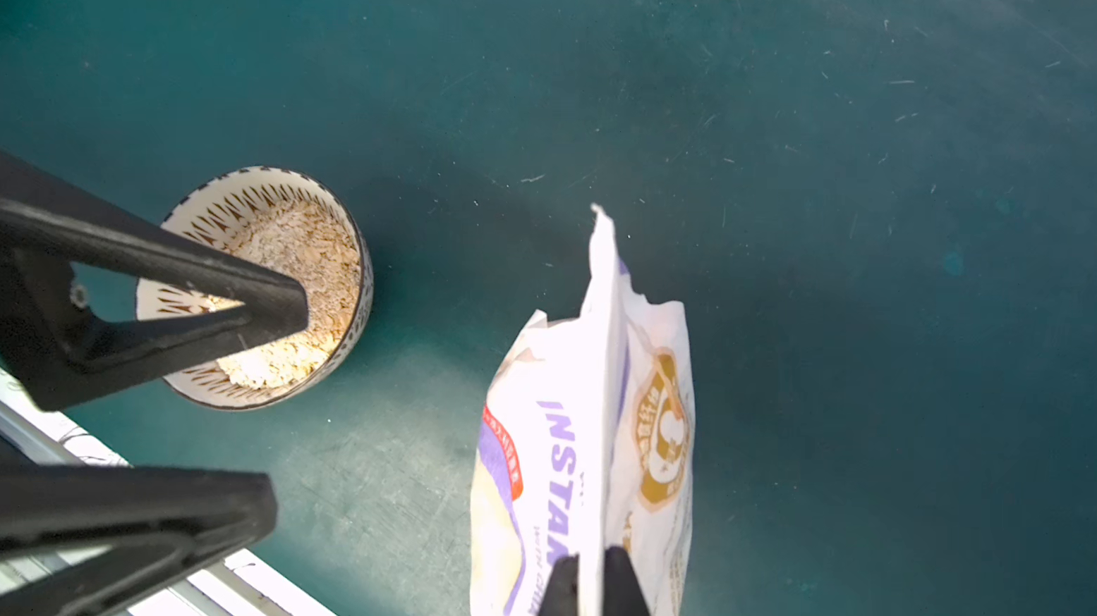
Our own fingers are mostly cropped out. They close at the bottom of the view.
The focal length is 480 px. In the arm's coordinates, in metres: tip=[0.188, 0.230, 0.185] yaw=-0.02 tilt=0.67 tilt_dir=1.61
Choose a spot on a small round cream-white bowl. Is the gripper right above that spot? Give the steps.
Small round cream-white bowl: at (243, 197)
Where the gripper would land: (576, 594)
Error right in the picture ≈ -0.187 m
Error up in the picture ≈ 0.143 m
Picture right, in the arm's axes = (cos(yaw), sin(yaw)) = (cos(-0.02), sin(-0.02)) = (1.000, -0.020)
Picture up, in the arm's axes = (-sin(yaw), cos(yaw)) = (0.020, 1.000)
Move = error right × picture right + error up × picture up = -0.187 × (1.000, -0.020) + 0.143 × (0.020, 1.000) = (-0.184, 0.147) m
New position = tip + move = (0.188, 0.230) + (-0.184, 0.147) = (0.004, 0.377) m
Distance to move = √((-0.184)² + 0.147²) = 0.236 m
Lined up (within 0.02 m)? 0.236 ≥ 0.02, so no
